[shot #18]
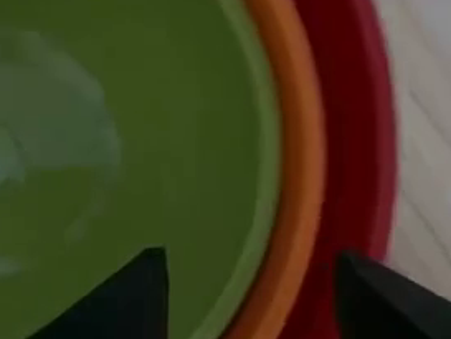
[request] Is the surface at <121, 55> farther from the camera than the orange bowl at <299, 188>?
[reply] Yes.
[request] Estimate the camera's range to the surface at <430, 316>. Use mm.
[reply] 75mm.
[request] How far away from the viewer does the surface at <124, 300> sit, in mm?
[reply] 77mm.
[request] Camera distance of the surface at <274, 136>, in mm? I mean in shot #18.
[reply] 183mm.
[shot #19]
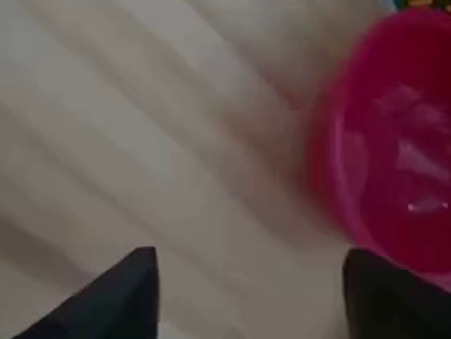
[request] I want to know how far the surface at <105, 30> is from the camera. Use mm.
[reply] 210mm.
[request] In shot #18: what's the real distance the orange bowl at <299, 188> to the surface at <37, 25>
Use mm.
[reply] 123mm.
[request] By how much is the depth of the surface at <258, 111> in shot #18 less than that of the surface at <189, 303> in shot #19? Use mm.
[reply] 38mm.
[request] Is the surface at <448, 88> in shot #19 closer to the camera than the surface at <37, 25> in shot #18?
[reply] No.
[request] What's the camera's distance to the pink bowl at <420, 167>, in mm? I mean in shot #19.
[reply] 252mm.
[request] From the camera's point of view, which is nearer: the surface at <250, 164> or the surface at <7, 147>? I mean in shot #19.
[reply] The surface at <7, 147>.
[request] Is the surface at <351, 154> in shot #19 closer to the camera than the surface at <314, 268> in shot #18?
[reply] No.
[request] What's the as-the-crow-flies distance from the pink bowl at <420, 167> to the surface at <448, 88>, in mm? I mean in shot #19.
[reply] 38mm.
